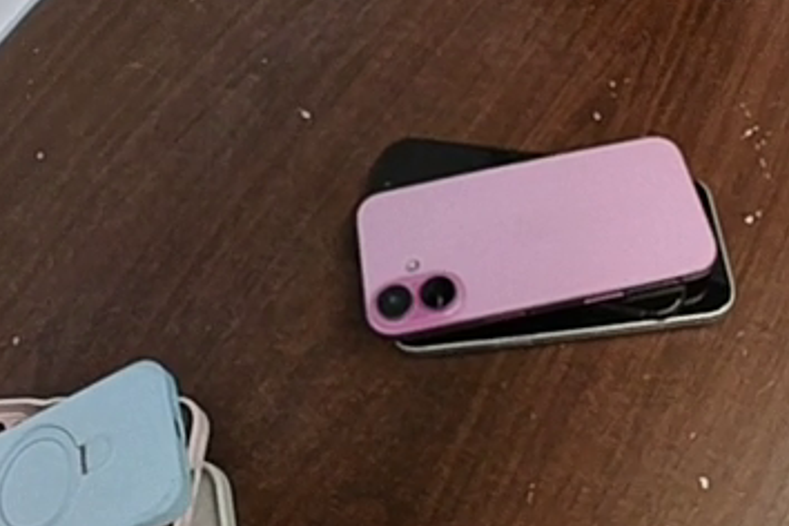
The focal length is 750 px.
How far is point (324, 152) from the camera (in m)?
0.372
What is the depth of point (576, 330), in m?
0.305
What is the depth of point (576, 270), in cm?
29.7
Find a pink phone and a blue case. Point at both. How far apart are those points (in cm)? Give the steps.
Pink phone: pixel (576, 226), depth ≈ 30.7 cm
Blue case: pixel (81, 480), depth ≈ 27.7 cm
Gap across the image ≈ 23.0 cm
Depth gap = 30.7 - 27.7 = 3.0 cm
Distance = sqrt(gap across the image^2 + depth gap^2) = sqrt(23.0^2 + 3.0^2) = 23.2 cm
